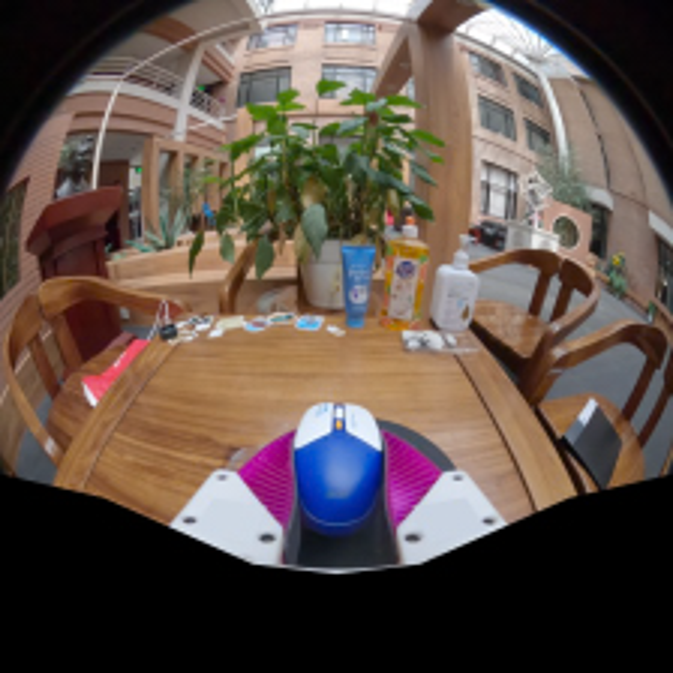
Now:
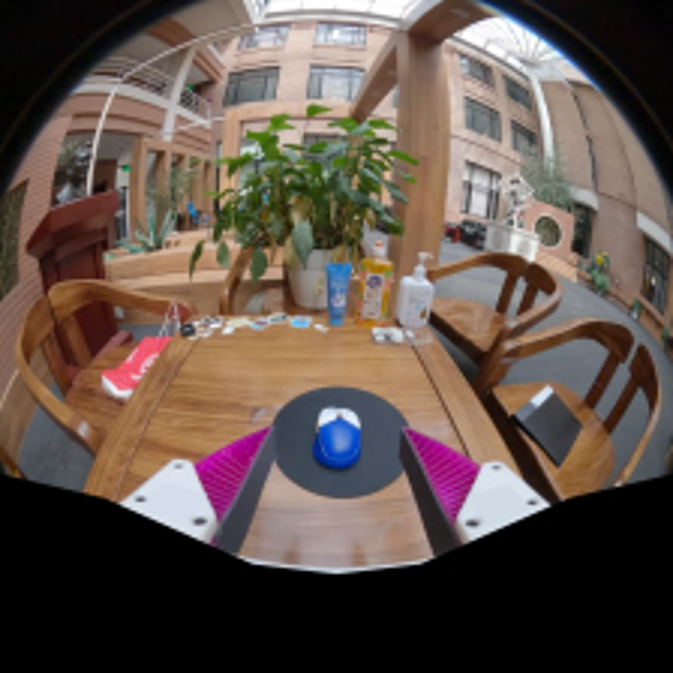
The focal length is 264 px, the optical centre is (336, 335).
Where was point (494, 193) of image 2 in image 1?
[512, 194]
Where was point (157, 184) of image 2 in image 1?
[171, 185]
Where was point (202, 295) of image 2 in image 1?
[211, 296]
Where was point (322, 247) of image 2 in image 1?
[339, 237]
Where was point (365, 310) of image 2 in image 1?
[392, 308]
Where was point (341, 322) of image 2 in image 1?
[361, 324]
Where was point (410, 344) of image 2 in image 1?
[451, 352]
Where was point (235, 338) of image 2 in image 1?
[224, 342]
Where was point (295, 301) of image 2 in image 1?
[309, 301]
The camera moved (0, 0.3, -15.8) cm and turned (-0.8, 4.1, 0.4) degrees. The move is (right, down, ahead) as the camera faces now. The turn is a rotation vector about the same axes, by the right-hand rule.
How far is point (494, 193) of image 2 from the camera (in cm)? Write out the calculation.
In image 1: (512, 194)
Lens distortion: too large to triangulate
Estimated depth ≈ 589.4 cm
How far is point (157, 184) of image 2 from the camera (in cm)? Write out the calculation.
In image 1: (171, 185)
Lens distortion: too large to triangulate
Estimated depth ≈ 431.4 cm
